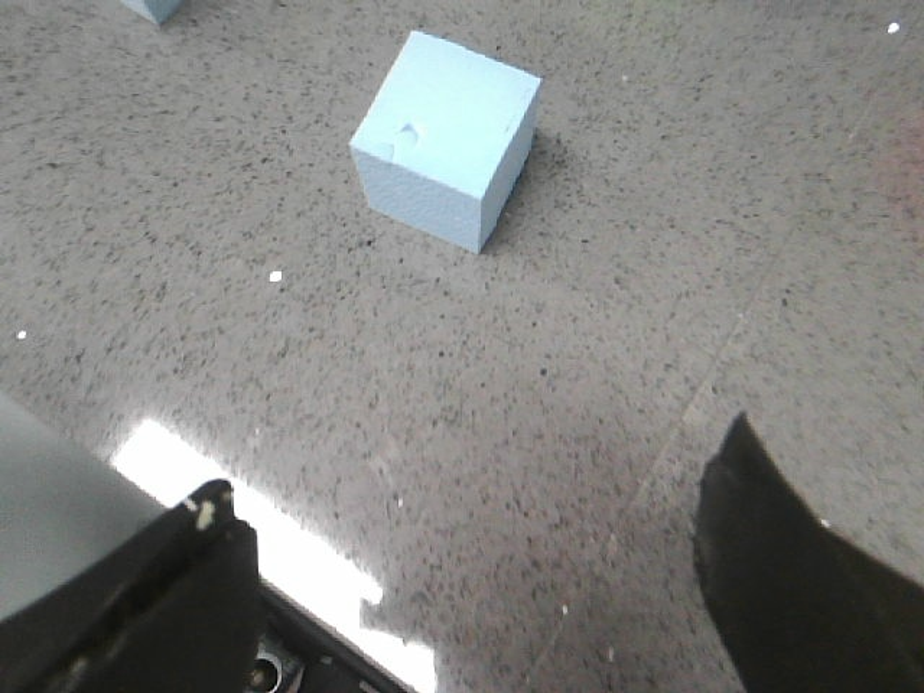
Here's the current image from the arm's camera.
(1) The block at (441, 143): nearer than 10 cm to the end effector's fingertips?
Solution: no
